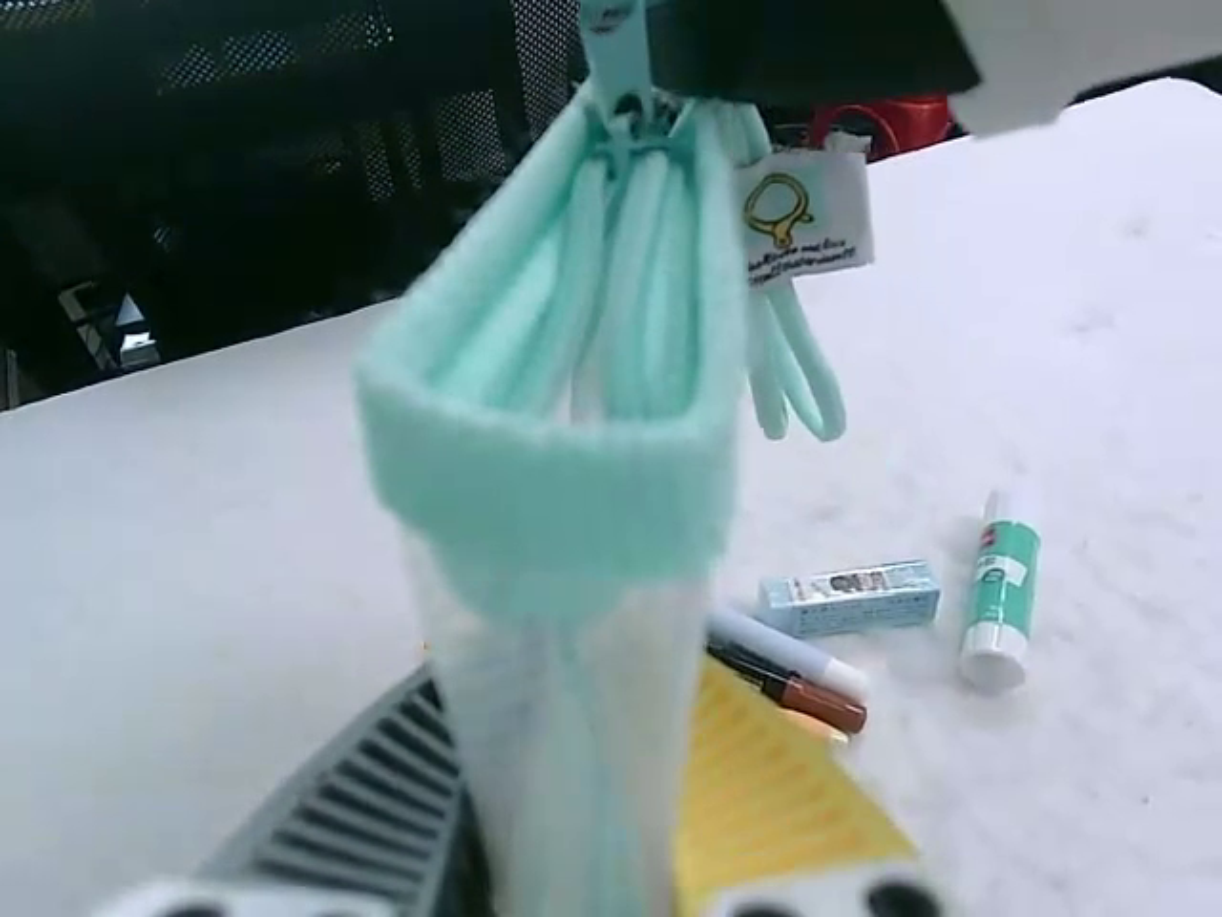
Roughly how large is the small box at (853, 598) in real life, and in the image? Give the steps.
Real span: about 5.8 cm
Endpoints: (760, 610), (938, 589)
Span in the image = sqrt((938 - 760)^2 + (610 - 589)^2) = 179 px
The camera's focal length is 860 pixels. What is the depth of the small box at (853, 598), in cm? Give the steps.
Distance from the camera = focal length * real span / span in the image = 860 * 5.8 / 179 = 27.9 cm
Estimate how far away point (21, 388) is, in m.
1.20
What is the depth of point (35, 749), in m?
0.28
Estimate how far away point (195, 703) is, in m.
0.29
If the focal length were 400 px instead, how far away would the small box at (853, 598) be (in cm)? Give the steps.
Distance from the camera = focal length * real span / span in the image = 400 * 5.8 / 179 = 13.0 cm
